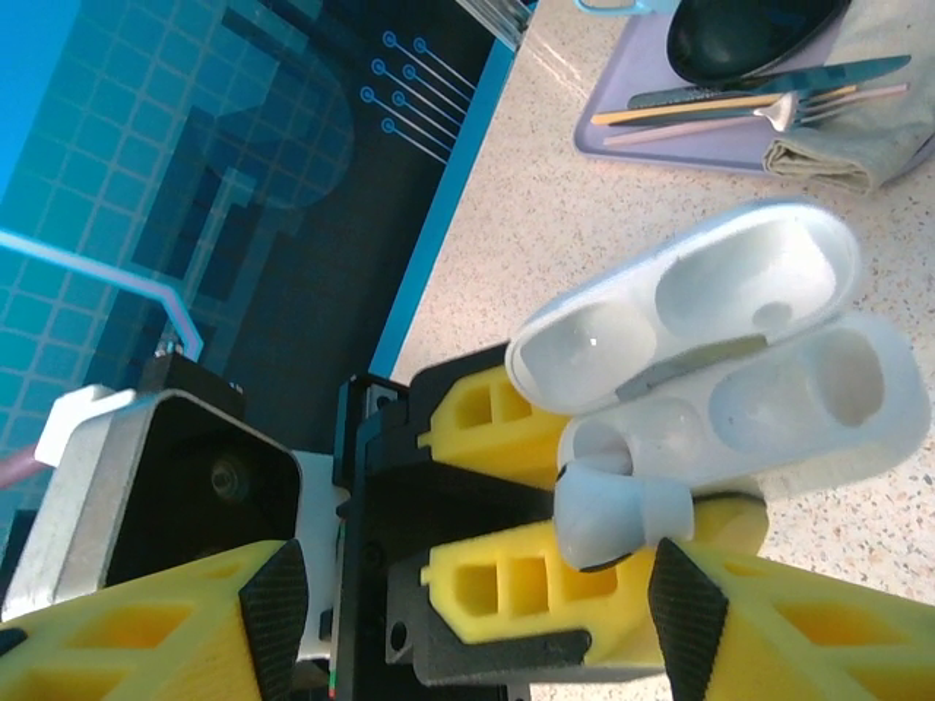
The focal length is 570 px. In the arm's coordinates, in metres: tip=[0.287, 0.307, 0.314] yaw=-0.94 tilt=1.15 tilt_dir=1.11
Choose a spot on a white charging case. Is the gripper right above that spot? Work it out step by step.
White charging case: at (760, 352)
Going straight down, the gripper lands at: (553, 578)
Offset right in the picture ≈ 0.043 m
Offset up in the picture ≈ 0.030 m
Picture right, in the arm's axes = (cos(yaw), sin(yaw)) = (cos(-0.94), sin(-0.94)) = (0.590, -0.808)
Picture up, in the arm's axes = (-sin(yaw), cos(yaw)) = (0.808, 0.590)
Move = offset right · picture right + offset up · picture up = 0.043 · (0.590, -0.808) + 0.030 · (0.808, 0.590) = (0.050, -0.017) m
Goal = tip + move = (0.287, 0.307) + (0.050, -0.017) = (0.337, 0.290) m
Length of the move = √(0.050² + (-0.017)²) = 0.053 m
Lined up (within 0.02 m)? 0.053 ≥ 0.02, so no
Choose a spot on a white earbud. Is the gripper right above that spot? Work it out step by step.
White earbud: at (621, 517)
Going straight down, the gripper lands at: (553, 578)
Offset right in the picture ≈ 0.017 m
Offset up in the picture ≈ 0.008 m
Picture right, in the arm's axes = (cos(yaw), sin(yaw)) = (cos(-0.94), sin(-0.94)) = (0.590, -0.808)
Picture up, in the arm's axes = (-sin(yaw), cos(yaw)) = (0.808, 0.590)
Move = offset right · picture right + offset up · picture up = 0.017 · (0.590, -0.808) + 0.008 · (0.808, 0.590) = (0.016, -0.009) m
Goal = tip + move = (0.287, 0.307) + (0.016, -0.009) = (0.303, 0.298) m
Length of the move = √(0.016² + (-0.009)²) = 0.018 m
Lined up (within 0.02 m)? 0.018 < 0.02, so yes
